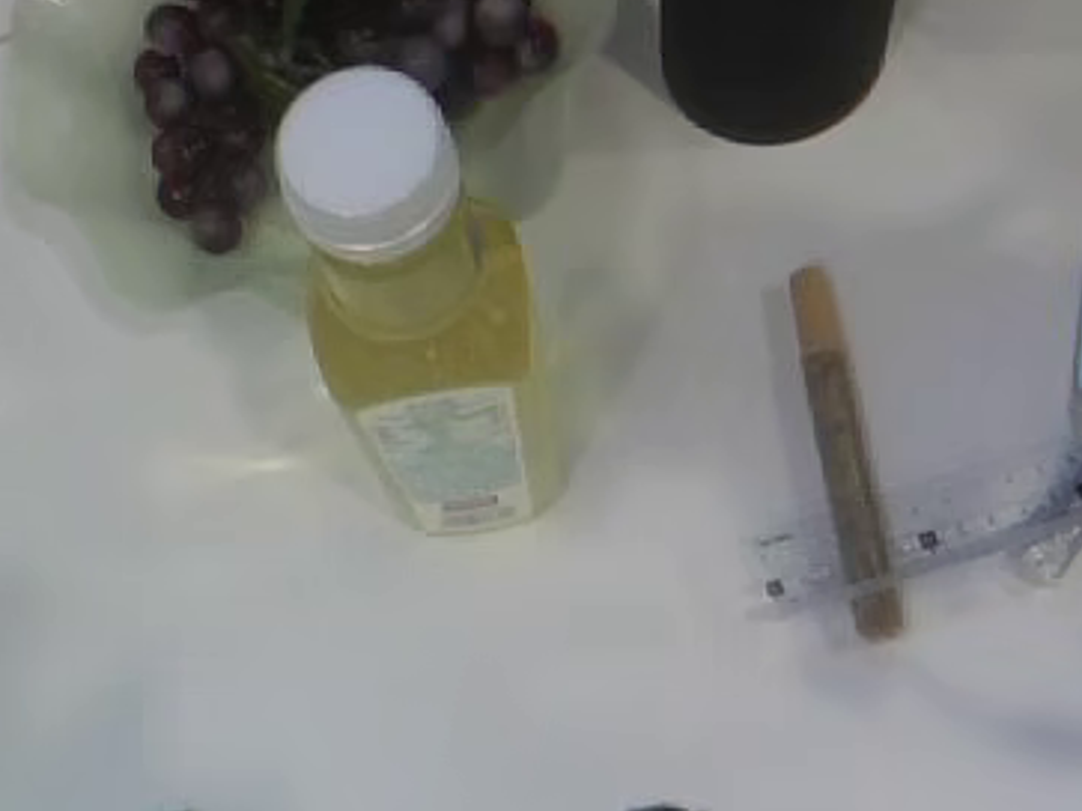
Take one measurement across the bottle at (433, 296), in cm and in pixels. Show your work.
Physical size ~ 5.8 cm
Edges: (308, 322), (527, 278)
Size in pixels = sqrt((527 - 308)**2 + (322 - 278)**2) = 223 px
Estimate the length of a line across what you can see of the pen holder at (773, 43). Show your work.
Physical size ~ 7.4 cm
Edges: (661, 2), (894, 5)
Size in pixels = sqrt((894 - 661)**2 + (5 - 2)**2) = 233 px
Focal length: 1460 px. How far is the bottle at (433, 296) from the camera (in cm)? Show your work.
Distance = focal length * physical size / size in pixels = 1460 * 5.8 / 223 = 38.0 cm
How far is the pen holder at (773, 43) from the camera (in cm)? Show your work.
Distance = focal length * physical size / size in pixels = 1460 * 7.4 / 233 = 46.4 cm
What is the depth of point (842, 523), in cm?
47.6
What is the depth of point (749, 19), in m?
0.464
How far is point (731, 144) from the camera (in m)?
0.531
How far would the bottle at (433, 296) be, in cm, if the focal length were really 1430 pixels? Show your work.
Distance = focal length * physical size / size in pixels = 1430 * 5.8 / 223 = 37.2 cm
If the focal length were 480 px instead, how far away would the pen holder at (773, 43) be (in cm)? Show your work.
Distance = focal length * physical size / size in pixels = 480 * 7.4 / 233 = 15.2 cm
